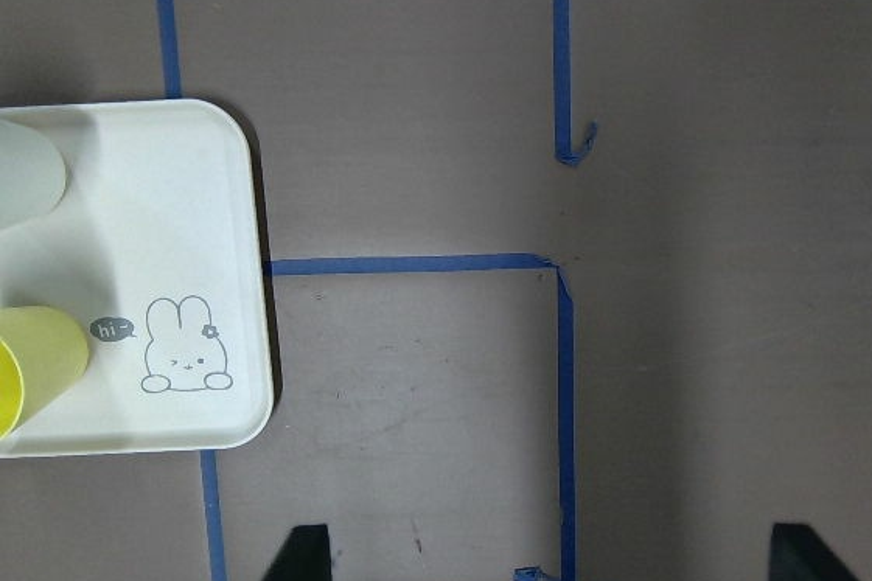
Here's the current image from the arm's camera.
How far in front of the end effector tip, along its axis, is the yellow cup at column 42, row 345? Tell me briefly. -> 255 millimetres in the pointing direction.
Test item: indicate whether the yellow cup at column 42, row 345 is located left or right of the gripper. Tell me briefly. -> The answer is left.
